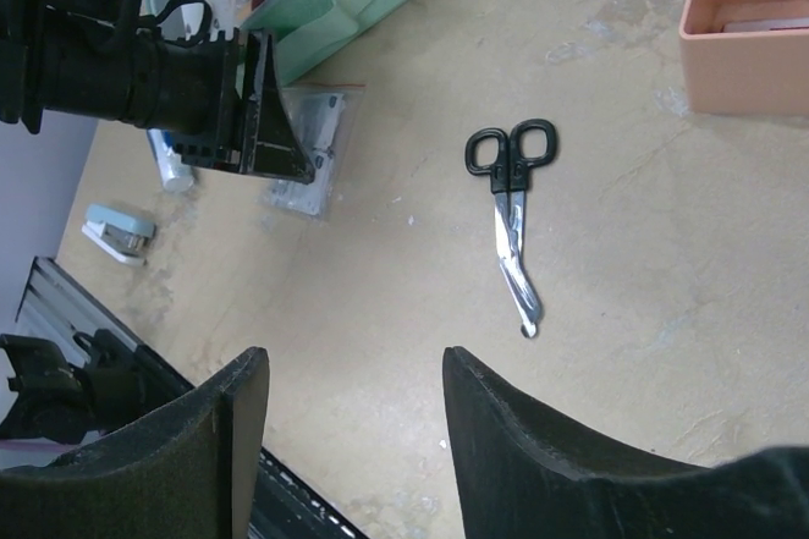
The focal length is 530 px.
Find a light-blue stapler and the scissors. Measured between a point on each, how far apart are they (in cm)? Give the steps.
Light-blue stapler: pixel (120, 236), depth: about 57.8 cm
Scissors: pixel (507, 197), depth: about 35.9 cm
Offset in the image plane: about 36.2 cm
Depth offset = 57.8 - 35.9 = 21.9 cm
Total distance = sqrt(offset in the image plane^2 + depth offset^2) = sqrt(36.2^2 + 21.9^2) = 42.3 cm
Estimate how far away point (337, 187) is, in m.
0.444
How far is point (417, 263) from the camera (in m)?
0.398
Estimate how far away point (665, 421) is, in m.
0.301
